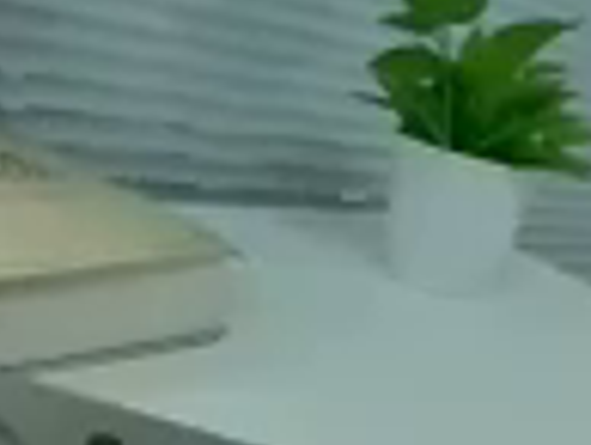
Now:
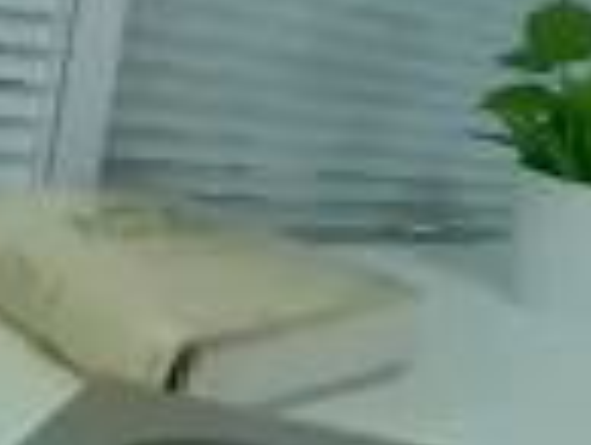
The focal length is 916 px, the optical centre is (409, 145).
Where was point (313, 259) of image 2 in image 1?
[147, 213]
